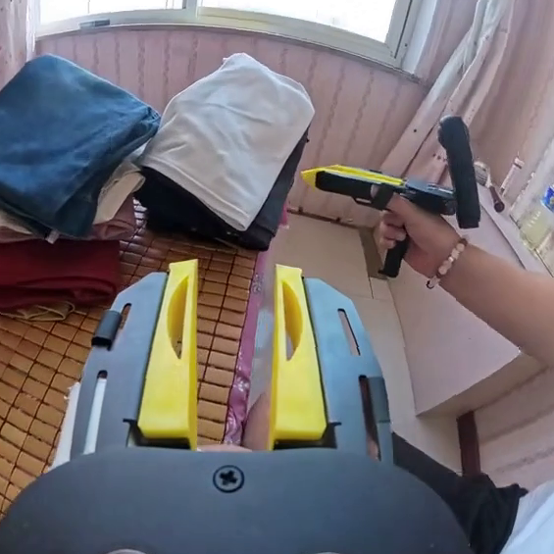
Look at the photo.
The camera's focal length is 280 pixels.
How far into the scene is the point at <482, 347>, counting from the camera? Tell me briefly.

Roughly 0.845 metres from the viewpoint.

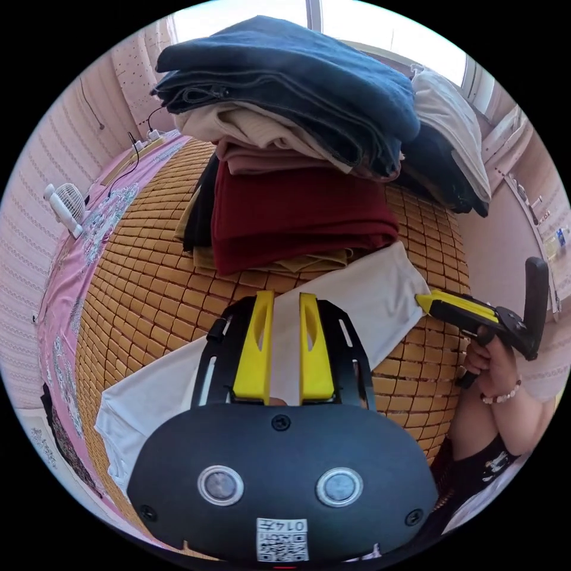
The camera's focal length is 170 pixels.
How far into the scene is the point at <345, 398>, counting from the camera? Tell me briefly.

Roughly 0.057 metres from the viewpoint.

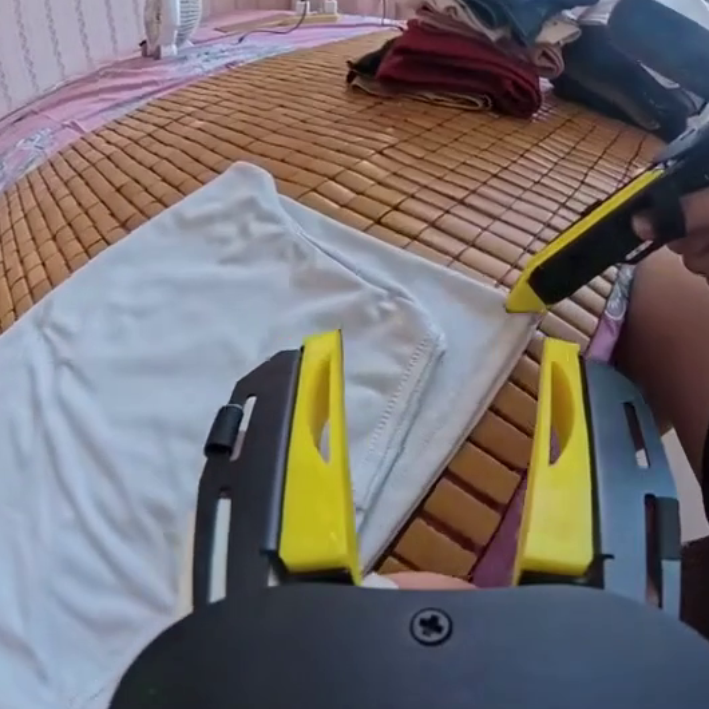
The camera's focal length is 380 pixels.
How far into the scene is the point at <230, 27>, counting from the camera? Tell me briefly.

Roughly 1.136 metres from the viewpoint.

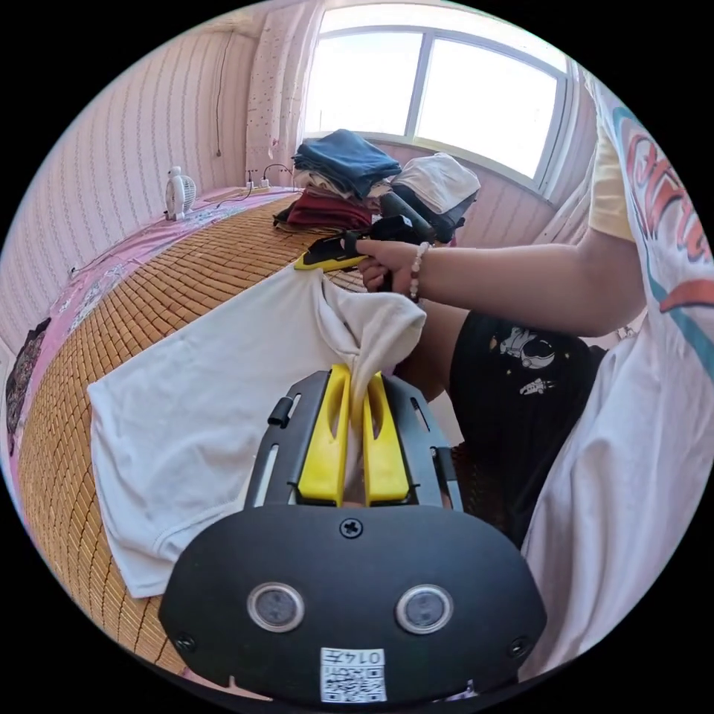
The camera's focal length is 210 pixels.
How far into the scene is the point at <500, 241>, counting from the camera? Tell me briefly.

Roughly 1.321 metres from the viewpoint.

